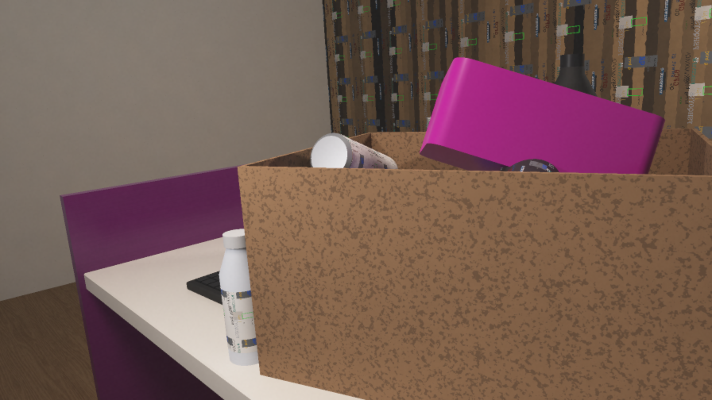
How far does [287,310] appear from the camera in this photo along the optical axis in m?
0.51

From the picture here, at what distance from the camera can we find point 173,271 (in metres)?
0.88

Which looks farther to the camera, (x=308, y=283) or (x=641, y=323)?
(x=308, y=283)

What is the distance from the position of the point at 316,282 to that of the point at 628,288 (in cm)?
25.7

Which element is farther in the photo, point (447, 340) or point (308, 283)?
point (308, 283)

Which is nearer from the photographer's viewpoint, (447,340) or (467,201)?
(467,201)

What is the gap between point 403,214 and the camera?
432 millimetres

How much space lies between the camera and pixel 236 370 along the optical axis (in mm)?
558

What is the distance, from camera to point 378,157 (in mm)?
619

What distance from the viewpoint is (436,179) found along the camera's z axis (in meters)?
0.41

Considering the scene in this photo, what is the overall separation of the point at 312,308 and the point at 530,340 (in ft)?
0.65

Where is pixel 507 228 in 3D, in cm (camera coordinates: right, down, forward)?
(11.5, 2.1, 39.6)

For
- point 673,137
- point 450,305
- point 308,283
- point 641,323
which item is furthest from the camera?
point 673,137

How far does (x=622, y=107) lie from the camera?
0.46 metres

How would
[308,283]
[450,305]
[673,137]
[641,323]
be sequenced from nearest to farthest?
[641,323] → [450,305] → [308,283] → [673,137]

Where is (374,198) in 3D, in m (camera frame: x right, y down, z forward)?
(0.016, -0.001, 0.441)

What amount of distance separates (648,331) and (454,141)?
0.21m

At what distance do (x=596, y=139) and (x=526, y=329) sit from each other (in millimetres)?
182

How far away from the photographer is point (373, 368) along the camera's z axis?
48.1cm

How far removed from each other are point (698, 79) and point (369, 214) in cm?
256.7

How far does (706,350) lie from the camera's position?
35.5 centimetres

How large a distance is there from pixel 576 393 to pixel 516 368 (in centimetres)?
4.6

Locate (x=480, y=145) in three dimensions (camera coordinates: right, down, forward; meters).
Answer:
(0.111, -0.048, 0.466)
